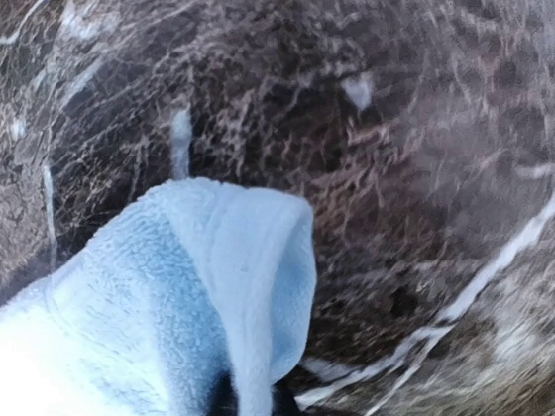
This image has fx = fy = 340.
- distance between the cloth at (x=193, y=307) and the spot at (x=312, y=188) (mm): 43
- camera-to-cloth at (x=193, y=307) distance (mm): 84
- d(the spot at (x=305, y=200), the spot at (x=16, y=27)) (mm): 120
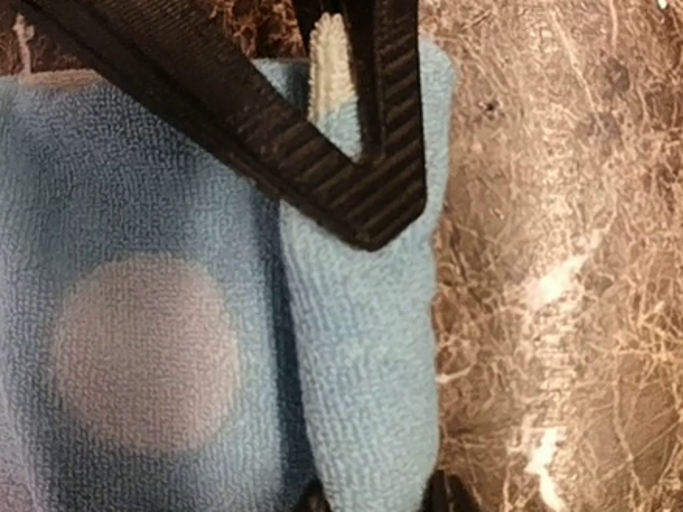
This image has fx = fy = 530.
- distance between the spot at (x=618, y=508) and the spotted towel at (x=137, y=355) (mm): 126
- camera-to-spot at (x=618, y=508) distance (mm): 120
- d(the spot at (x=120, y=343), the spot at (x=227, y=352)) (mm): 24
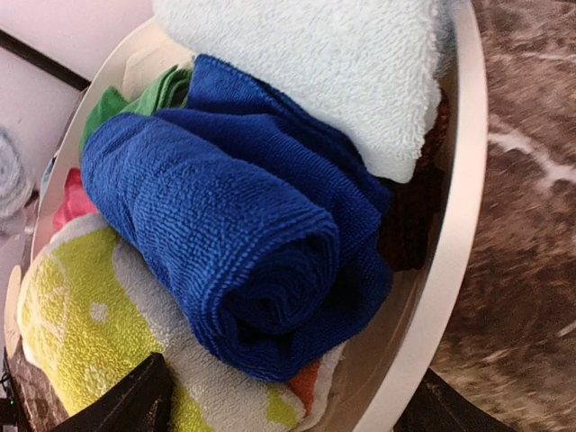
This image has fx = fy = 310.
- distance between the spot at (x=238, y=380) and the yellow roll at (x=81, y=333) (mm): 59
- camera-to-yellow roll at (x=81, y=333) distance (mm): 90
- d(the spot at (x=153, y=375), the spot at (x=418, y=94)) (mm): 114
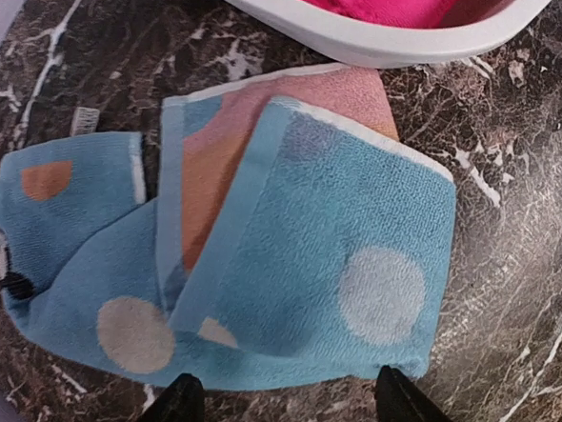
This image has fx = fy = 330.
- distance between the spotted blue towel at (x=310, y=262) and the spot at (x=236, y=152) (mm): 59
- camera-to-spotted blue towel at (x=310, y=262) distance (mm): 136
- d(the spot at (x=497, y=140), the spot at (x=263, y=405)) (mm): 205
